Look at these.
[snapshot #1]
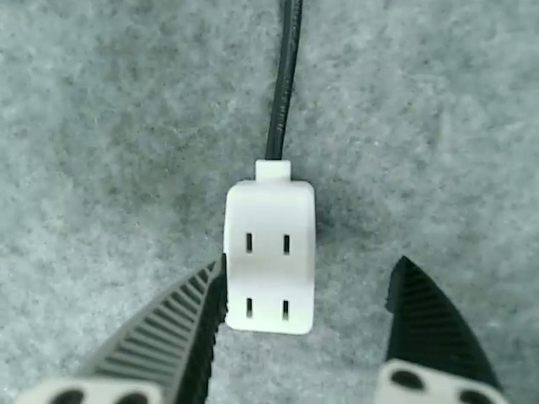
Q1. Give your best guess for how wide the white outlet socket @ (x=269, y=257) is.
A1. Close to 3.0 centimeters.

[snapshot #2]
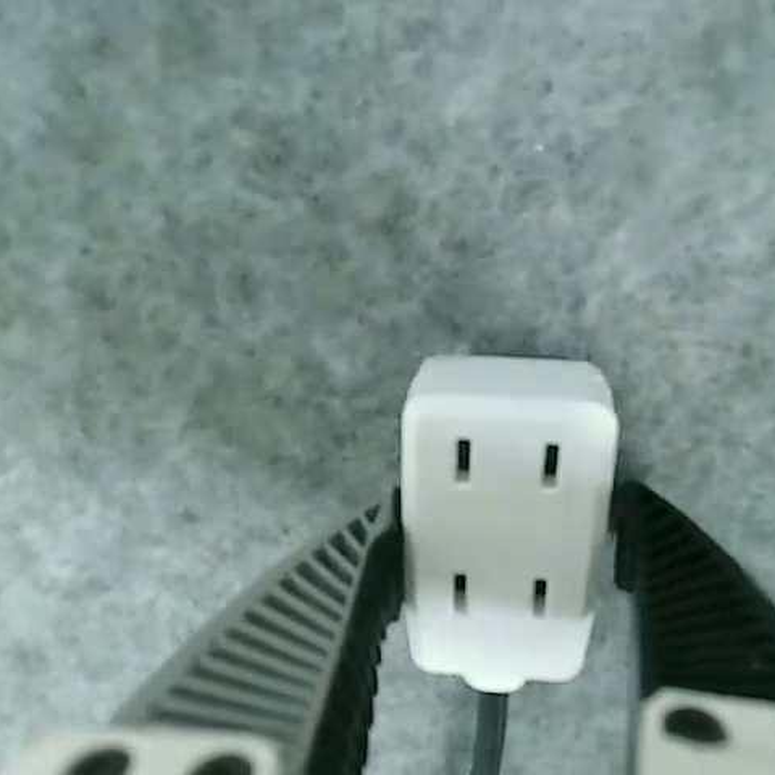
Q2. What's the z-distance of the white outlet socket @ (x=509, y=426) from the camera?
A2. 10.0 centimeters from the camera.

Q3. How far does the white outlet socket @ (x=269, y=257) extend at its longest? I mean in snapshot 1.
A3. close to 5.8 centimeters

